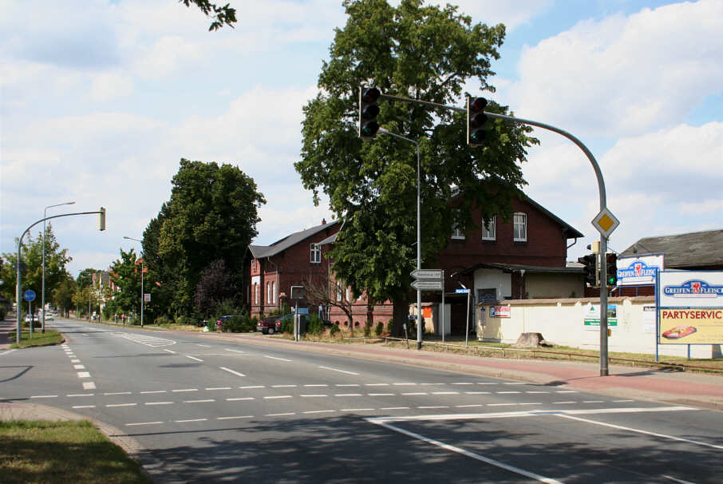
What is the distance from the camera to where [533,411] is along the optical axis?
11.0 m

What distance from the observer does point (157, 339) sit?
39156 millimetres

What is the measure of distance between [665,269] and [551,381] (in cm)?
1930

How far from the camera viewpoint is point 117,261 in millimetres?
79000

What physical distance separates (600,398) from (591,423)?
11.8 feet

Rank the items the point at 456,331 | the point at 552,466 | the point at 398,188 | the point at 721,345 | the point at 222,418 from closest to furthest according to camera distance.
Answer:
the point at 552,466, the point at 222,418, the point at 721,345, the point at 398,188, the point at 456,331

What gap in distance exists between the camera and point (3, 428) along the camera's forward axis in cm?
851

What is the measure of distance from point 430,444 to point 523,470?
1605mm

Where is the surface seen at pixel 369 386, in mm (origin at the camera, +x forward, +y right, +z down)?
(14430, 167, 3196)

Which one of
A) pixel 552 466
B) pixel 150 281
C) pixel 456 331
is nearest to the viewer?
pixel 552 466

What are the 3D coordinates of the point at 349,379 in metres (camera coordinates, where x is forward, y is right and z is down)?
(15.91, -0.30, 3.35)

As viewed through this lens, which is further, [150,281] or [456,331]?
[150,281]

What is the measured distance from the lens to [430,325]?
123ft

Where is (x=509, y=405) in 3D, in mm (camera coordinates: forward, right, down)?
(11797, 2670, 2944)

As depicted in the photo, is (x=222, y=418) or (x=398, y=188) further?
(x=398, y=188)

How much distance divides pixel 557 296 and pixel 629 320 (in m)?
12.7

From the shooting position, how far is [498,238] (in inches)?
1709

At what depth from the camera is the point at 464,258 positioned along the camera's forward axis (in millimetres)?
42375

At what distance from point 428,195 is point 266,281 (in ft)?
123

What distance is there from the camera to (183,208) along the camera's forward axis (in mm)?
64562

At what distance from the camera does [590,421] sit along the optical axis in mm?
10070

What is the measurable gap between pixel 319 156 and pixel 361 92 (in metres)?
19.7

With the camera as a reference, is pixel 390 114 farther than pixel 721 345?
Yes
